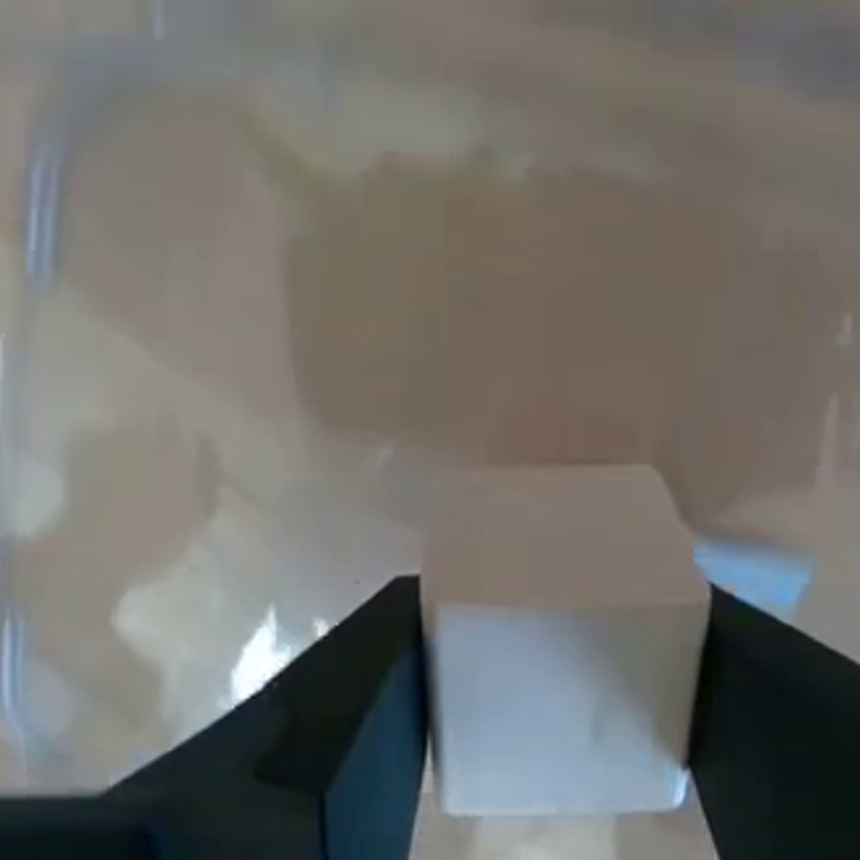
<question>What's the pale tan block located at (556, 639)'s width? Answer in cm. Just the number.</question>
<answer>2.8</answer>
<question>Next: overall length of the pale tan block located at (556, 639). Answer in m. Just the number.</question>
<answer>0.042</answer>
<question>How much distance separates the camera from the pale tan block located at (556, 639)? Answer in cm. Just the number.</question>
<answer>8.5</answer>
